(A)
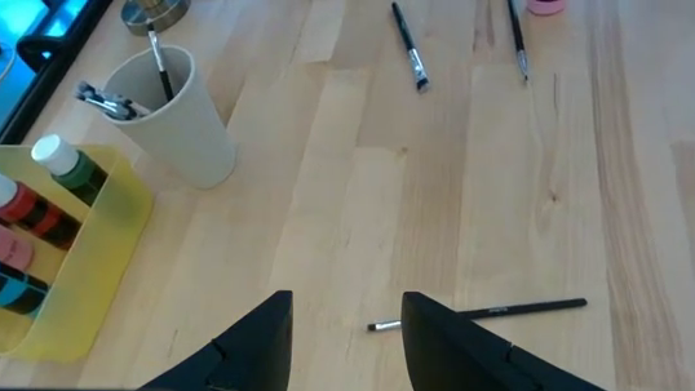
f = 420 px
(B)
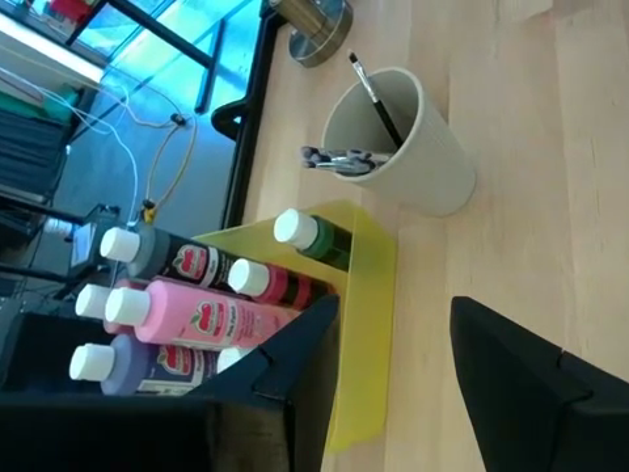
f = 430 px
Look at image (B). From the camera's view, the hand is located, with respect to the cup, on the left.
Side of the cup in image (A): left.
